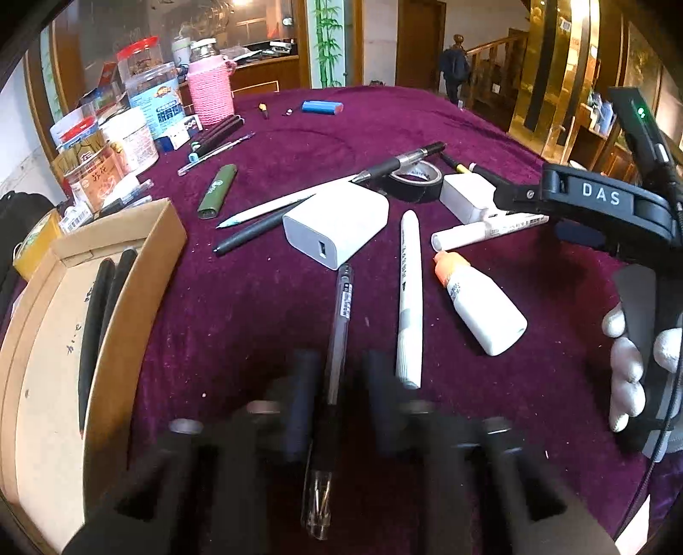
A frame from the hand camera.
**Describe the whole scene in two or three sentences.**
A table covered with a dark purple cloth holds scattered pens and markers, a white power adapter, a roll of black tape and a small white bottle with an orange cap. An open cardboard box sits on the left near a group of plastic jars, and a gloved hand holds a black gripper device on the right. The blurry jaws of another gripper reach in from the bottom, with a staircase and wooden doors in the background.

**Which is the more faraway one, point x=546, y=353 or point x=258, y=437?**
point x=546, y=353

**does point x=336, y=495 sit further than 4 centimetres away from the lens
(Y/N)**
Y

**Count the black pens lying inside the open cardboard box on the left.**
Two pens

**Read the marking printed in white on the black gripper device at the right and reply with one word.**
DAS

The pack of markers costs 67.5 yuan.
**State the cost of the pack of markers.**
67.5 yuan

**Point x=349, y=332 or point x=293, y=271: which one is nearer the camera?**
point x=349, y=332

**How far into the scene is the white marker at pixel x=409, y=299, counting from the camera in centimetres? Leave out the unit.**
14.1

